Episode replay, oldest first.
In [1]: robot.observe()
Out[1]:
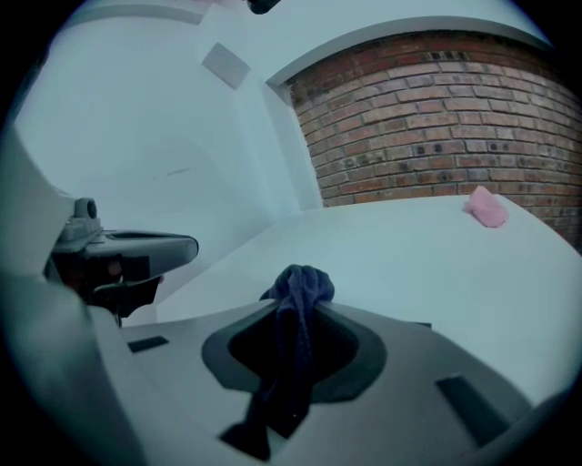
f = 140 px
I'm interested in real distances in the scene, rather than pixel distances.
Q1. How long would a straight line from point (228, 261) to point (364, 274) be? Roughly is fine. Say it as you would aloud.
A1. Thirty-three centimetres.

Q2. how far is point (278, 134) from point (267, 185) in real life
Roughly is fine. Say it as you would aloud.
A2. Twenty-four centimetres.

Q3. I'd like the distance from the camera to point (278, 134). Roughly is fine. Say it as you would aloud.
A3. Fifty-two centimetres.

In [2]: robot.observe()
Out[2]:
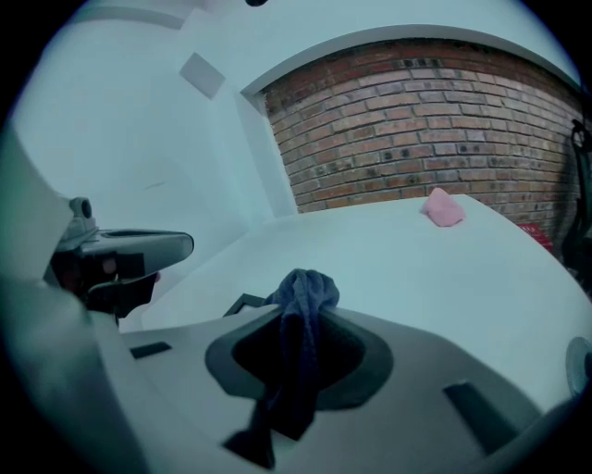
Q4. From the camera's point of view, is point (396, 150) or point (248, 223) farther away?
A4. Point (248, 223).

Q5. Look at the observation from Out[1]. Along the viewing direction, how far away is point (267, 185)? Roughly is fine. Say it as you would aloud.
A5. Sixty-four centimetres.

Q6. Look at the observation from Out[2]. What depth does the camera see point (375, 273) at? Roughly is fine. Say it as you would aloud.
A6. Eighteen centimetres.

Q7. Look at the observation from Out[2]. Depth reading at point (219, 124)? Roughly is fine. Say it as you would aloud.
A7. Fifty-one centimetres.

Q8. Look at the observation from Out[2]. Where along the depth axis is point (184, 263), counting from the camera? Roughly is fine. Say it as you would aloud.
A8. Forty-one centimetres.

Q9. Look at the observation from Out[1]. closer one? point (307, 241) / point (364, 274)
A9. Point (364, 274).

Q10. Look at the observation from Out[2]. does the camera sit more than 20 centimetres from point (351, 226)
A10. Yes.

